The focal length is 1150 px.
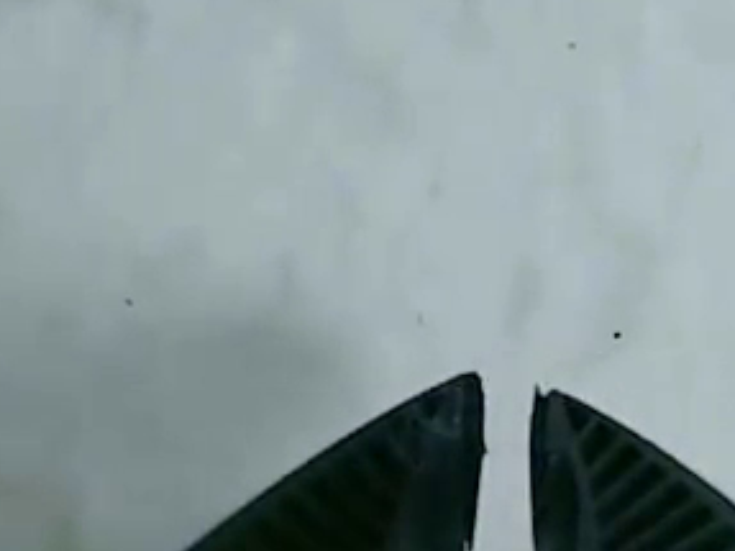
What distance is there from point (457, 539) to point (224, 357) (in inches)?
2.12

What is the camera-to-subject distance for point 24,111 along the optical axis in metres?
0.169

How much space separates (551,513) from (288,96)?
3.23 inches

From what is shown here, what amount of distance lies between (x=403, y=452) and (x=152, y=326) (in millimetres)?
60

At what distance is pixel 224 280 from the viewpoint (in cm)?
17.2

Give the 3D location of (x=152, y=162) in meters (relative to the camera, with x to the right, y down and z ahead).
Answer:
(-0.030, -0.016, 0.172)

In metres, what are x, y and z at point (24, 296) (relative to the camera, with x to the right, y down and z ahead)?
(-0.046, 0.003, 0.166)

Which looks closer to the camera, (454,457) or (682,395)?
(454,457)

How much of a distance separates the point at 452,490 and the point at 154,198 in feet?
0.228

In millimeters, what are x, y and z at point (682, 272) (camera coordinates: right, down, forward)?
(52, 0, 187)

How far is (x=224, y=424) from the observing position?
0.556 feet

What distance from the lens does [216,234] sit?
0.173 metres

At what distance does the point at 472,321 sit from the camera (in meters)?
0.179

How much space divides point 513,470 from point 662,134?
0.061m

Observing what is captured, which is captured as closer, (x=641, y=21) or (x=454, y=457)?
(x=454, y=457)

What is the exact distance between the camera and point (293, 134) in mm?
176

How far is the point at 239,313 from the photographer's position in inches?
6.77

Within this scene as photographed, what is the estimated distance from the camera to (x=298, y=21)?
0.179 m

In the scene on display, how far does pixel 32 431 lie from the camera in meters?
0.165
